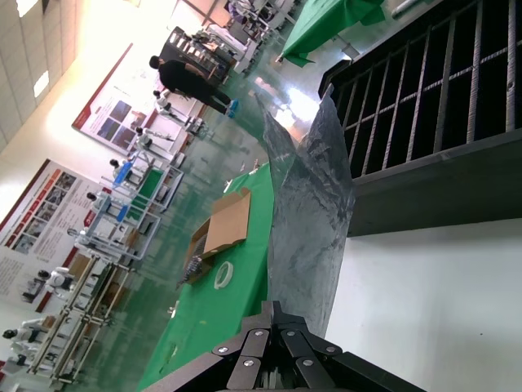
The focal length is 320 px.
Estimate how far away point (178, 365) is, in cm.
102.5
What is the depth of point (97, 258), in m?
6.007
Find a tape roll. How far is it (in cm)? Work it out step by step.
Location: (225, 271)
Edge pixels: (217, 289), (230, 263)
Apparent size = √((230 − 217)² + (289 − 263)²) = 29 px
True size ≈ 9.6 cm
Distance from the camera = focal length × true size ÷ apparent size = 320 × 9.6 ÷ 29 = 105.9 cm
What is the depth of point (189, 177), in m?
6.493
